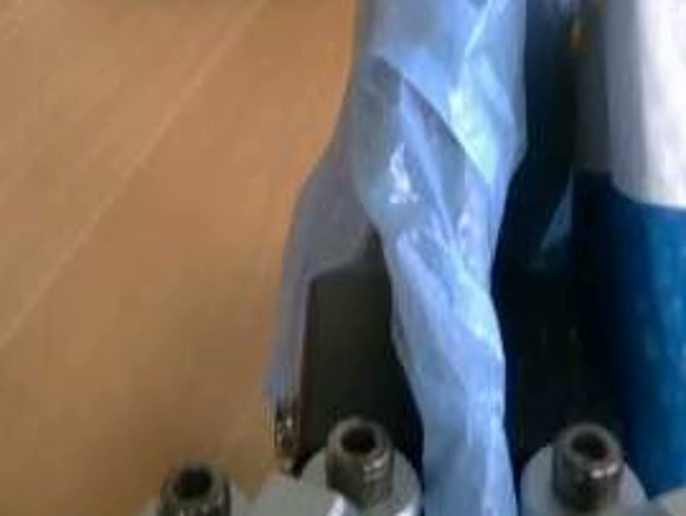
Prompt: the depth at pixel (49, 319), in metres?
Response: 0.521 metres.

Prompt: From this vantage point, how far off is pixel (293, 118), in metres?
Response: 0.618 metres.

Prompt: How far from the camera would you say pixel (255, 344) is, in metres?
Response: 0.534 metres.

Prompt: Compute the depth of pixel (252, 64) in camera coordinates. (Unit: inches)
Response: 25.0 inches.

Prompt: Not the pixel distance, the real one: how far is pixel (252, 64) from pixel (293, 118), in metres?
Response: 0.048 metres.

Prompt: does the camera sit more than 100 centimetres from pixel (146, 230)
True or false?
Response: False.

